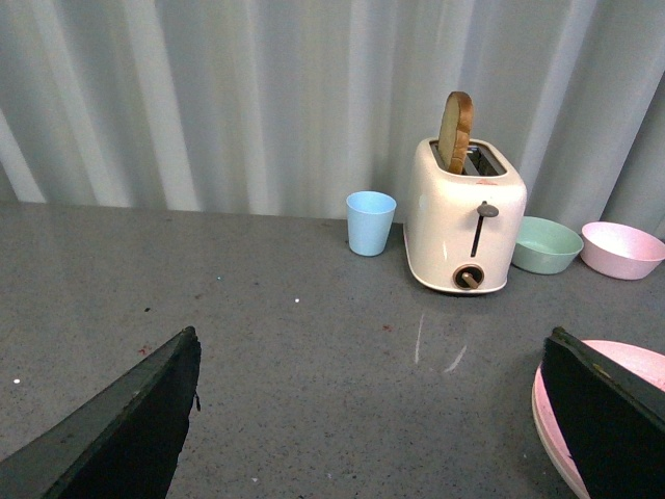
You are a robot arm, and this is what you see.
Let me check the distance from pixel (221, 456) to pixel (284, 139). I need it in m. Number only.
0.517
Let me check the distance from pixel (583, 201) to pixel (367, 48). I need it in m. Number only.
0.464
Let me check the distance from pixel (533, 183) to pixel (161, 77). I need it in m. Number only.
0.658
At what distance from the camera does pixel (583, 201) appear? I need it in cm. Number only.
73.3
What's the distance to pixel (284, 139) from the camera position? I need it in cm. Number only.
71.8
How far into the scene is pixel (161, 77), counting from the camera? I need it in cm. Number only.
64.9
